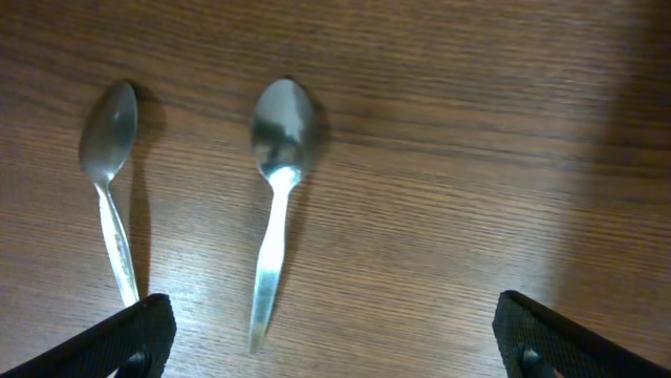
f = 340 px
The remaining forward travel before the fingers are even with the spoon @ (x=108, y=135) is 0.065 m.
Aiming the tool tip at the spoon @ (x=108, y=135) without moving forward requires 0.095 m left and 0.030 m up.
